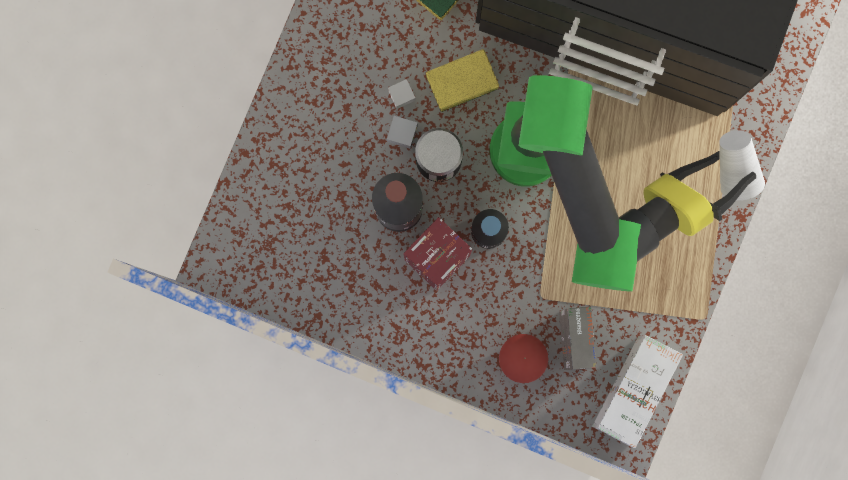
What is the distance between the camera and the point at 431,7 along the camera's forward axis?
10.209ft

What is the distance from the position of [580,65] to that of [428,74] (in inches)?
9.54

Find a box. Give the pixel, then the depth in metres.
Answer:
(577, 338), 2.928 metres

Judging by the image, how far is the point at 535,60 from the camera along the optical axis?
123.59 inches

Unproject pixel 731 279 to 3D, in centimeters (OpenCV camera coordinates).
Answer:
(62.2, 8.0, 396.4)

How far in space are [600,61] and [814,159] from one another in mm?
1247

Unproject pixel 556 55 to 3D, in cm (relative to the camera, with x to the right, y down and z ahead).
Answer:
(21.0, -29.2, 310.3)

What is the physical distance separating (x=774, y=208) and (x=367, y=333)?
1.196 meters

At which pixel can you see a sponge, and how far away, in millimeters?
[462, 80], 3105 millimeters

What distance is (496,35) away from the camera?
3.119 m

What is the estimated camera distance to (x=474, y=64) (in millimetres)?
3107

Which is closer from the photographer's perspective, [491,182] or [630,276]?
[630,276]

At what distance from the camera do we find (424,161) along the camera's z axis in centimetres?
301.8

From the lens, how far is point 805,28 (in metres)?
3.142

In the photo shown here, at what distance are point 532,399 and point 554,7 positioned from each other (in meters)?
0.682

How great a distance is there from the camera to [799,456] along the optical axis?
364.9cm

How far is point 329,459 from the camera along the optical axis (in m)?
3.942

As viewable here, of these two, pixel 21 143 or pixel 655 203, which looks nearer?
pixel 655 203
